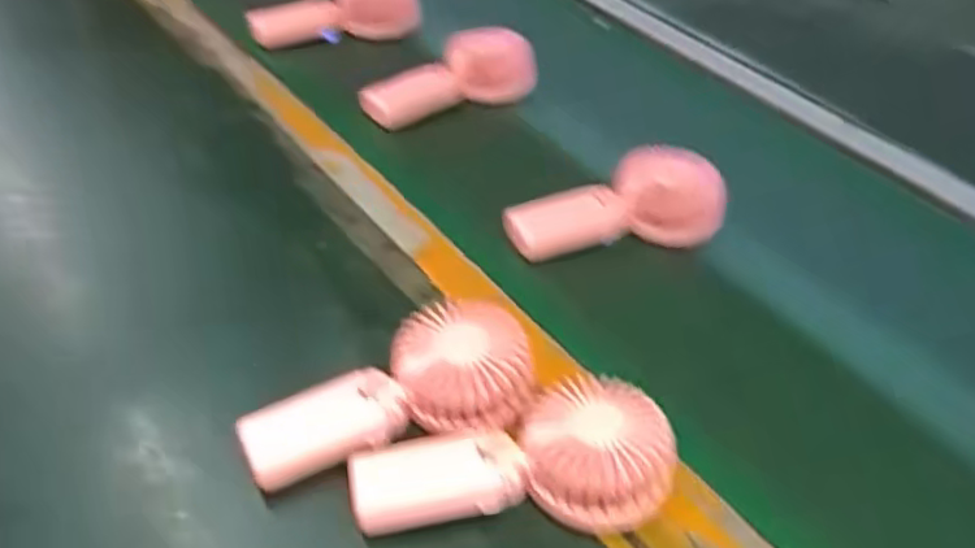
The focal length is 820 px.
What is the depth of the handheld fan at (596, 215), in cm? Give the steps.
Endpoints: (503, 211), (727, 191)
Physical size ≈ 18.5 cm
Size in pixels = √((727 - 503)² + (211 - 191)²) = 225 px
Distance = focal length · physical size / size in pixels = 820 · 18.5 / 225 = 67.4 cm
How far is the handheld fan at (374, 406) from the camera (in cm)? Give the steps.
Endpoints: (236, 433), (531, 350)
Physical size ≈ 19.1 cm
Size in pixels = √((531 - 236)² + (433 - 350)²) = 306 px
Distance = focal length · physical size / size in pixels = 820 · 19.1 / 306 = 51.2 cm
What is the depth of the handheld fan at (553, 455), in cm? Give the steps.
Endpoints: (348, 461), (678, 459)
Physical size ≈ 19.3 cm
Size in pixels = √((678 - 348)² + (461 - 459)²) = 330 px
Distance = focal length · physical size / size in pixels = 820 · 19.3 / 330 = 48.0 cm
